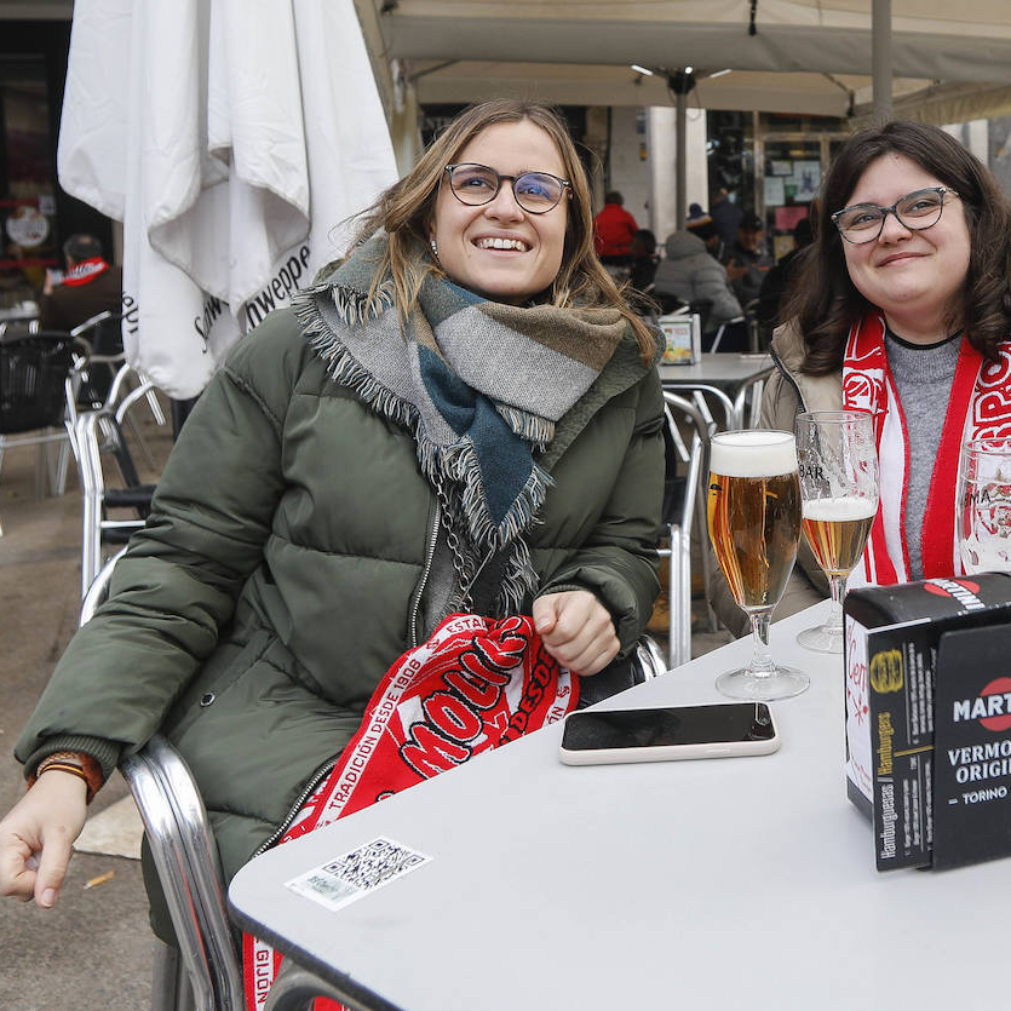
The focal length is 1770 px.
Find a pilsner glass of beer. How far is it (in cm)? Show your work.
Position in the image: (757, 544)
Edge pixels: (751, 431), (764, 698)
Apparent size = √((764 - 751)² + (698 - 431)²) = 267 px
Physical size ≈ 20.5 cm
Depth = focal length · physical size / apparent size = 1770 · 20.5 / 267 = 135.9 cm
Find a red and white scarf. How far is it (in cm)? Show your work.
Position in the image: (963, 423)
Edge pixels: (896, 582), (963, 339)
Apparent size = √((963 - 896)² + (582 - 339)²) = 252 px
Physical size ≈ 26.9 cm
Depth = focal length · physical size / apparent size = 1770 · 26.9 / 252 = 188.9 cm
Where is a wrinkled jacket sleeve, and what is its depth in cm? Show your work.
Position in the image: (173, 578)
Edge pixels: (30, 767), (303, 348)
Apparent size = √((303 - 30)² + (767 - 348)²) = 500 px
Physical size ≈ 47.5 cm
Depth = focal length · physical size / apparent size = 1770 · 47.5 / 500 = 168.2 cm
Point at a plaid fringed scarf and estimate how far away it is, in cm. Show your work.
Position in the image: (466, 401)
Edge pixels: (375, 235), (535, 584)
Apparent size = √((535 - 375)² + (584 - 235)²) = 384 px
Physical size ≈ 37.5 cm
Depth = focal length · physical size / apparent size = 1770 · 37.5 / 384 = 172.9 cm
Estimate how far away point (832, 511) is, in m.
1.42
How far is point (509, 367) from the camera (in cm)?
173.1
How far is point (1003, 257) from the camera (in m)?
1.92
